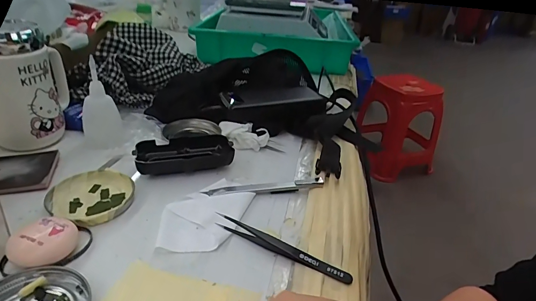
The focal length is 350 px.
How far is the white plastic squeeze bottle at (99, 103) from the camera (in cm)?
41.6
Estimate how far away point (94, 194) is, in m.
0.342
